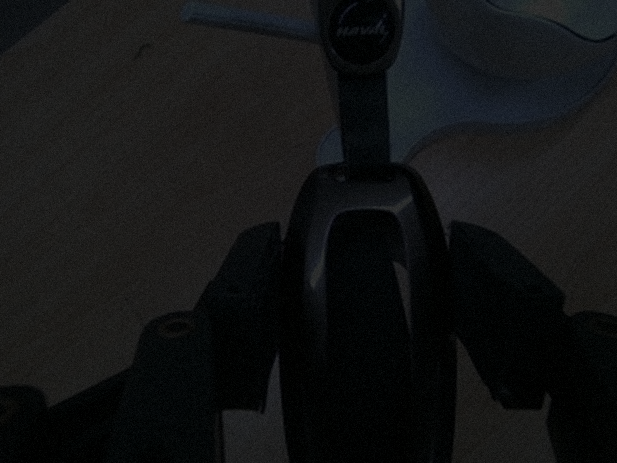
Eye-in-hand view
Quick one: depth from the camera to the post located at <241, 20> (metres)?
0.155 m.
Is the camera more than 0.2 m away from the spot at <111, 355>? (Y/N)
Y.
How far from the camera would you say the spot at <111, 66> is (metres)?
0.356 m.
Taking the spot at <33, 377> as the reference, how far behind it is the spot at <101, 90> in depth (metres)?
0.057 m.
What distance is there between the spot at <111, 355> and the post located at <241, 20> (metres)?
0.238 m.
